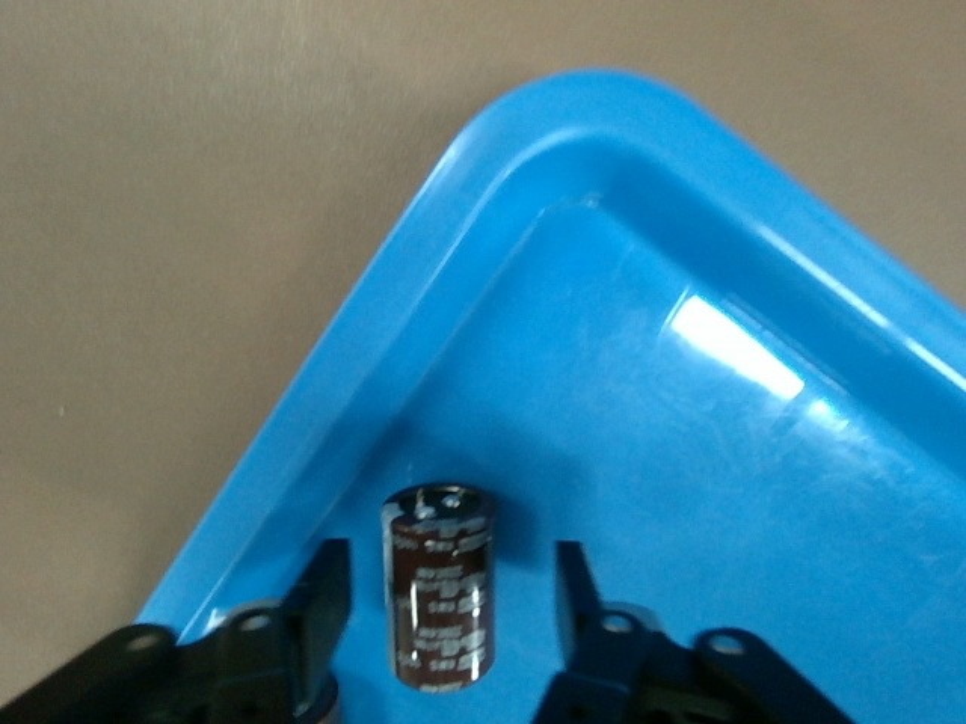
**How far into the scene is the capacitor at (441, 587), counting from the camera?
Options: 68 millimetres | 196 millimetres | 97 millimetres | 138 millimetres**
138 millimetres

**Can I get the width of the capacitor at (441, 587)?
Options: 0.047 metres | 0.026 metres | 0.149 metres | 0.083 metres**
0.026 metres

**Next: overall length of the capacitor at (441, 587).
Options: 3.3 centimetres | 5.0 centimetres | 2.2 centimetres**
5.0 centimetres

